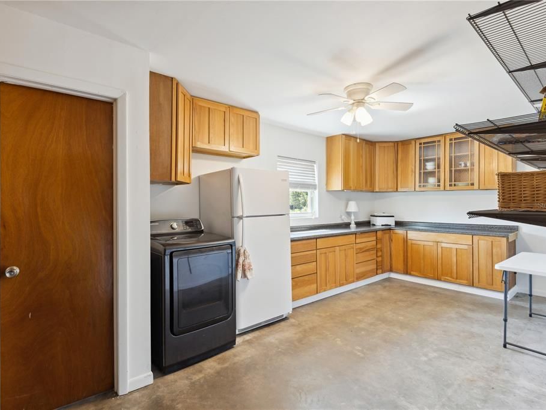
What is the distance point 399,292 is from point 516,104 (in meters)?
2.74

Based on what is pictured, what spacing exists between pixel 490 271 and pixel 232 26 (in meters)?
4.43

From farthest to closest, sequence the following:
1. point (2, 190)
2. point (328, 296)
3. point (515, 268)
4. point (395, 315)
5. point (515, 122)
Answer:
1. point (328, 296)
2. point (395, 315)
3. point (515, 268)
4. point (2, 190)
5. point (515, 122)

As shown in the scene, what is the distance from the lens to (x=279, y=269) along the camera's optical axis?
10.8 feet

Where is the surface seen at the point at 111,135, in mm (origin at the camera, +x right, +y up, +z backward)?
(-1169, 501, -2104)

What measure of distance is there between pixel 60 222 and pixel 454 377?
3.04m

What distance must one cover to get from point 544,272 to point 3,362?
3892mm

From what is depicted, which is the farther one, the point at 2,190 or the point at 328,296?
the point at 328,296

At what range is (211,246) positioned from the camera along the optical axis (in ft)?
8.51

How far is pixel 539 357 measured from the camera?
101 inches

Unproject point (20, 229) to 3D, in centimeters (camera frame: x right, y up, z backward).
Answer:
(-157, -15, -178)

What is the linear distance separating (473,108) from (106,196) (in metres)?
3.91

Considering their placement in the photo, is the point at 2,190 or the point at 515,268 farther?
the point at 515,268

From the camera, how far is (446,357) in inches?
101

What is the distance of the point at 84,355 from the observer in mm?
1999

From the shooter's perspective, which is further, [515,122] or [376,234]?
[376,234]

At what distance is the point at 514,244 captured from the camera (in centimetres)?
441

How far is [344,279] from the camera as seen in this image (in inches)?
172

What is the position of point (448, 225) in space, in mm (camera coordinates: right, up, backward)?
(2956, -350, -5088)

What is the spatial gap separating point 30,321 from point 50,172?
95cm

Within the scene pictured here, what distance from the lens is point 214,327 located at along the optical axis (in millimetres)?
2593

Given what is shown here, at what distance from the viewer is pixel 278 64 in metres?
2.39

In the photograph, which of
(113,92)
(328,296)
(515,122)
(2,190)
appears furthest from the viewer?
(328,296)
